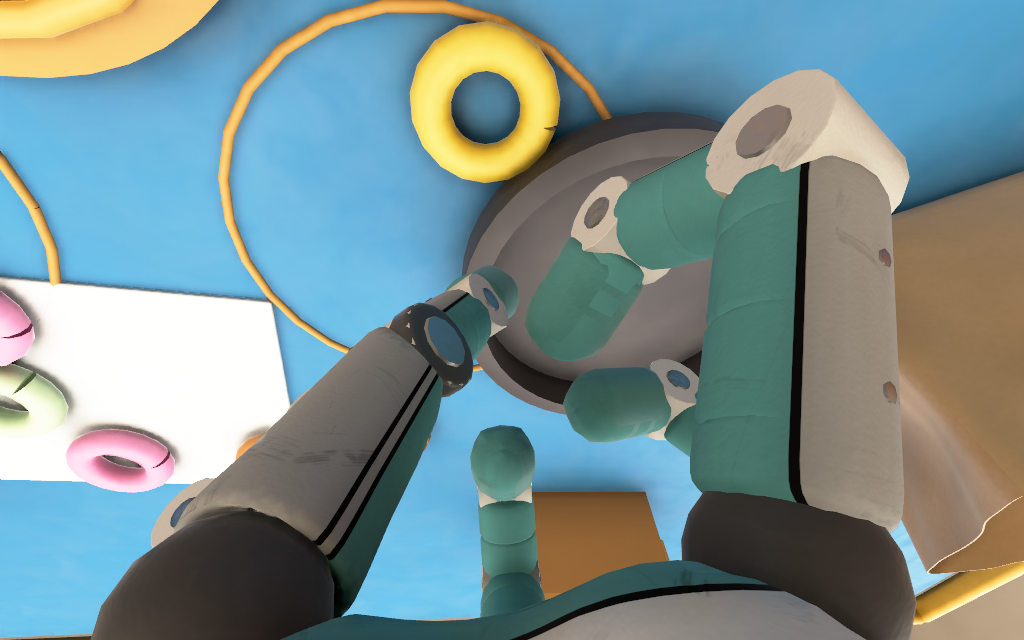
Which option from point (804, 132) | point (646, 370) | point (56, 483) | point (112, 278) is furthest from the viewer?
point (56, 483)

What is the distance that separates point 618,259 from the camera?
0.284 ft

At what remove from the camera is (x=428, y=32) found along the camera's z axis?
0.569 feet

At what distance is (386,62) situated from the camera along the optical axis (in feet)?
0.586

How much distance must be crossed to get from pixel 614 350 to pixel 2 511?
469mm

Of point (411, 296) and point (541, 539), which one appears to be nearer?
point (411, 296)

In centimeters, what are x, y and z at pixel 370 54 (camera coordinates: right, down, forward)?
(-5.4, -10.1, 17.7)

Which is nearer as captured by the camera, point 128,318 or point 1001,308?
point 1001,308

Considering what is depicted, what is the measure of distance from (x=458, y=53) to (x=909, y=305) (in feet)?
0.703

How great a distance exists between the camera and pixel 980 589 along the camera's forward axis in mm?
589

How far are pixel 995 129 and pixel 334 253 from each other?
0.319 metres

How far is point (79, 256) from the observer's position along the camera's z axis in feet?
0.723

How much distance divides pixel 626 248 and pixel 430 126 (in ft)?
0.415

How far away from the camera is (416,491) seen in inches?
14.82

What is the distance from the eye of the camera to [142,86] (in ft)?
0.582

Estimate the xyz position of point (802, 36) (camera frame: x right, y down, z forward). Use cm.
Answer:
(11.6, -11.3, 18.4)

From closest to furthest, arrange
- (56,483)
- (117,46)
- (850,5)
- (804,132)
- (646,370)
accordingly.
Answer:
(804,132) → (646,370) → (117,46) → (850,5) → (56,483)

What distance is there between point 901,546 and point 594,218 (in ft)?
2.233

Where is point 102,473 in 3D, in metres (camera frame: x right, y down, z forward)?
(-0.270, 0.101, 0.305)

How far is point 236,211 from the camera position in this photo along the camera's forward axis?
0.212 meters

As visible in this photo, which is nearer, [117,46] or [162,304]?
[117,46]

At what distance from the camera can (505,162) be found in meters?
0.192

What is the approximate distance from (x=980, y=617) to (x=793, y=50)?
2574 millimetres
